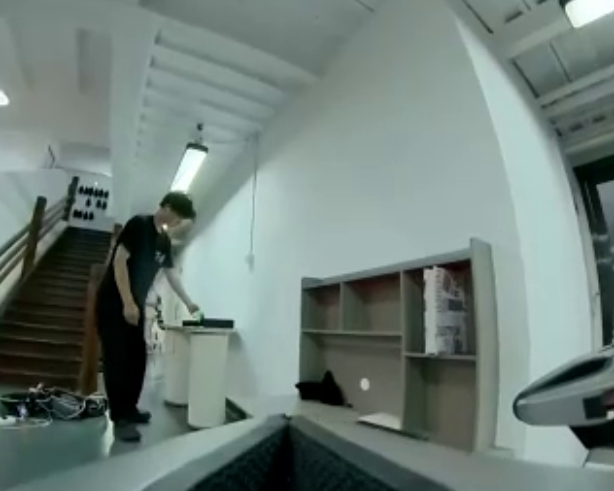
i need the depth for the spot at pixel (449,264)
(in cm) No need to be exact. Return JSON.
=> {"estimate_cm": 87}
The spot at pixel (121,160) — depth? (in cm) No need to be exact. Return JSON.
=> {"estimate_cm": 278}
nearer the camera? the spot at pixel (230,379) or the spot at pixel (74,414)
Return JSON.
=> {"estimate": "spot at pixel (74,414)"}
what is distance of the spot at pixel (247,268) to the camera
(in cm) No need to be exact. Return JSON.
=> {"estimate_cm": 249}
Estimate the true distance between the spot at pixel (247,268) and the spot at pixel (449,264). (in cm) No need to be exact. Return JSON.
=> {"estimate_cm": 189}
